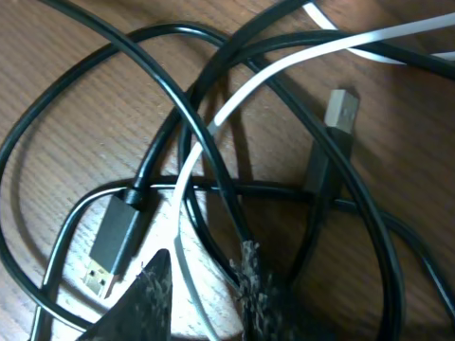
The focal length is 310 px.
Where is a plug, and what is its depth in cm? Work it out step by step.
Pixel: (120, 232)
Endpoints: (96, 235), (134, 250)
Size in pixels = √((134 − 96)² + (250 − 235)²) = 41 px
Actual size ≈ 1.5 cm
Distance from the camera = focal length × actual size ÷ size in pixels = 310 × 1.5 ÷ 41 = 11.3 cm
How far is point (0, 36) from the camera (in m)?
0.129
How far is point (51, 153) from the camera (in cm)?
12.7
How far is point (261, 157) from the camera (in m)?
0.111
